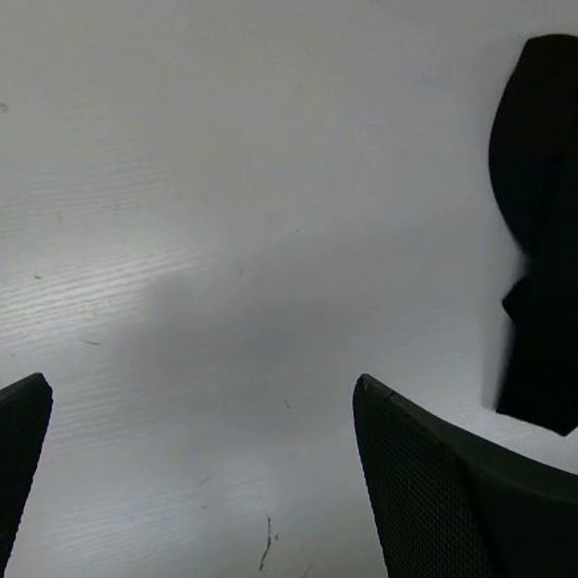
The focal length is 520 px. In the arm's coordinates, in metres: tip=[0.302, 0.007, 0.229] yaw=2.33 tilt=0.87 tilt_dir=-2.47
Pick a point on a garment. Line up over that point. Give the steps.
Garment: at (566, 153)
Going straight down, the gripper lands at: (179, 341)
Error right in the picture ≈ 0.284 m
Error up in the picture ≈ 0.140 m
Picture right, in the arm's axes = (cos(yaw), sin(yaw)) = (cos(2.33), sin(2.33)) = (-0.688, 0.725)
Picture up, in the arm's axes = (-sin(yaw), cos(yaw)) = (-0.725, -0.688)
Move = error right × picture right + error up × picture up = 0.284 × (-0.688, 0.725) + 0.140 × (-0.725, -0.688) = (-0.297, 0.110) m
Goal = tip + move = (0.302, 0.007) + (-0.297, 0.110) = (0.005, 0.117) m
Length of the move = √((-0.297)² + 0.110²) = 0.317 m
Already lined up (within 0.02 m)? 0.317 ≥ 0.02, so no
